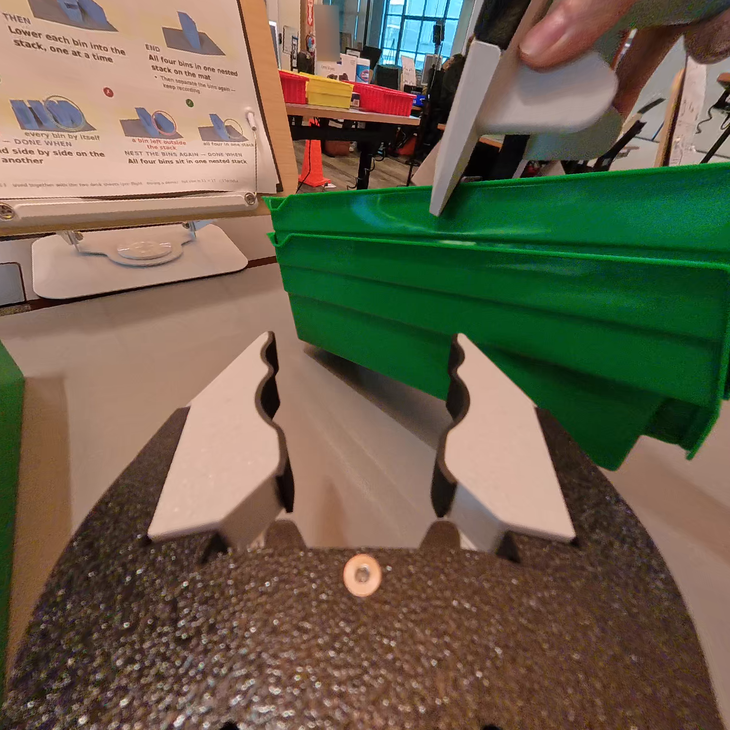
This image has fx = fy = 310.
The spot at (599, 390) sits 144 millimeters from the camera.
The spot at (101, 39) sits 254 millimeters from the camera.
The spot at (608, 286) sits 123 millimeters from the camera.
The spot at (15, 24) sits 226 millimeters from the camera.
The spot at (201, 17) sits 289 millimeters from the camera.
